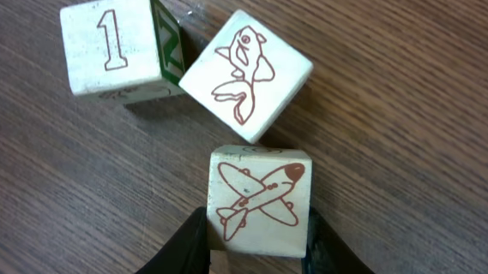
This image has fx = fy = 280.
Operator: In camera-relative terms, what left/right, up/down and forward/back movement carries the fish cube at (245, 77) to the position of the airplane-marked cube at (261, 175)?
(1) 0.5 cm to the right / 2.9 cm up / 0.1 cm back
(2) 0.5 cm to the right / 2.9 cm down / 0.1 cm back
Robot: 2
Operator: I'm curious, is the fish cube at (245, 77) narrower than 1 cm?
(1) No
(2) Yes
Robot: 1
